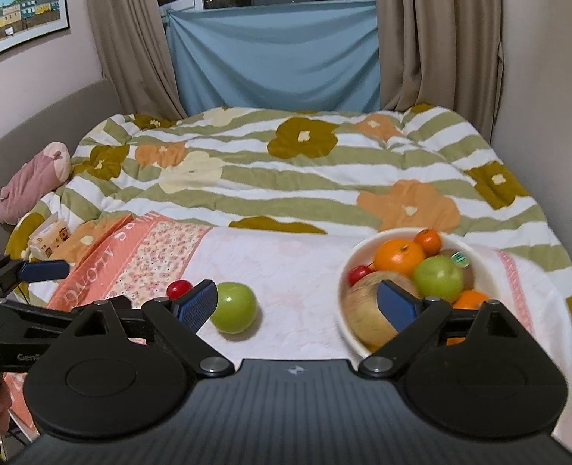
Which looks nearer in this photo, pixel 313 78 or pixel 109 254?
pixel 109 254

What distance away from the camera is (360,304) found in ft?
0.770

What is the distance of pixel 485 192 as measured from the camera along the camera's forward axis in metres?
0.684

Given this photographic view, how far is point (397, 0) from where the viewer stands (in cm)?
78.2

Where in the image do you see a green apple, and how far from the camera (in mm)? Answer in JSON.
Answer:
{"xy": [234, 307], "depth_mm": 272}

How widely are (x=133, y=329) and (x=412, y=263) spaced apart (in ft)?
0.892

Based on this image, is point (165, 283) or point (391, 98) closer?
point (165, 283)

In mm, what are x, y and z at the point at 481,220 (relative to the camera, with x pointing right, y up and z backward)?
(517, 24, -604)

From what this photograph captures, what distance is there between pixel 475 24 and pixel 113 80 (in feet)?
6.528

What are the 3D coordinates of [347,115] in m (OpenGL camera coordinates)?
(0.289, 0.547, -1.202)

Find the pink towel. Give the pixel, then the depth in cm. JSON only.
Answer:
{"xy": [291, 256], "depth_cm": 37.3}

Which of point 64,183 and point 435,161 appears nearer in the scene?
point 435,161

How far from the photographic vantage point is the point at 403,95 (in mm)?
1057

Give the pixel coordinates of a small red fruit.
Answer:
[179,288]

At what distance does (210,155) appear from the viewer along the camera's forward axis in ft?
3.203

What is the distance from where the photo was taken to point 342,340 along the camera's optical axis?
276 millimetres

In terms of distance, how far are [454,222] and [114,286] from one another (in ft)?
2.441

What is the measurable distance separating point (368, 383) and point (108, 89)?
5.934 ft

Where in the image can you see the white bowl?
(387, 236)

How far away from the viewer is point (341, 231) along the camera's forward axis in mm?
653

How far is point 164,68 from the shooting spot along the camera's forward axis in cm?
124.4
